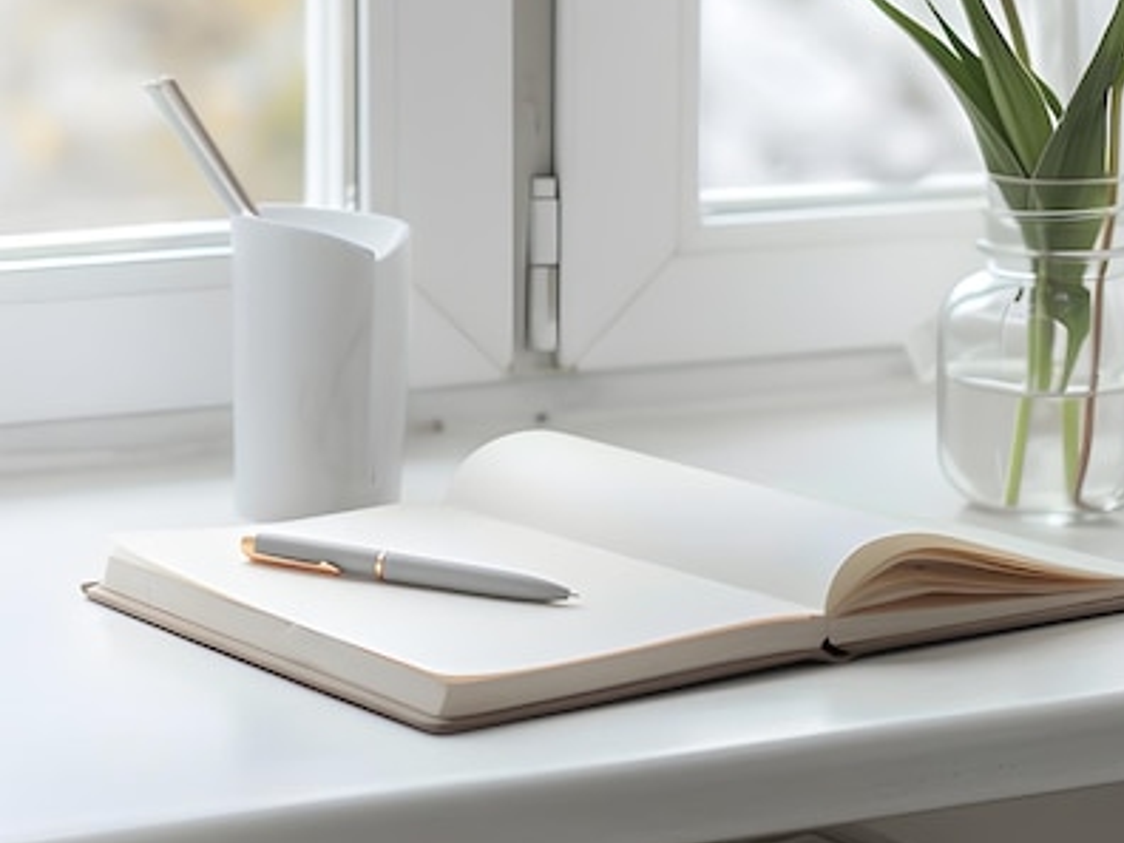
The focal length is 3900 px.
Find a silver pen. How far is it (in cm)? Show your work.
Position in the image: (398, 569)
Edges: (242, 543), (574, 594)
Size in the image = sqrt((574 - 242)**2 + (594 - 543)**2) = 336 px
Physical size ~ 11.8 cm
Distance = focal length * physical size / size in the image = 3900 * 11.8 / 336 = 137.0 cm
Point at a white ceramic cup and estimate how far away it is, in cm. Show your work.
Position in the image: (319, 359)
Edges: (307, 515), (324, 211)
Size in the image = sqrt((324 - 307)**2 + (515 - 211)**2) = 304 px
Physical size ~ 11.6 cm
Distance = focal length * physical size / size in the image = 3900 * 11.6 / 304 = 148.8 cm
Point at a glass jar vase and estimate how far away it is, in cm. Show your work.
Position in the image: (1048, 356)
Edges: (1043, 515), (1060, 180)
Size in the image = sqrt((1060 - 1043)**2 + (515 - 180)**2) = 335 px
Physical size ~ 13.3 cm
Distance = focal length * physical size / size in the image = 3900 * 13.3 / 335 = 154.8 cm
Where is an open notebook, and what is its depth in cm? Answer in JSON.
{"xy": [623, 577], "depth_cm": 138.1}
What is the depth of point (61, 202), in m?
1.63
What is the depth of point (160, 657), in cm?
135.9
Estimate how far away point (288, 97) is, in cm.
167.4
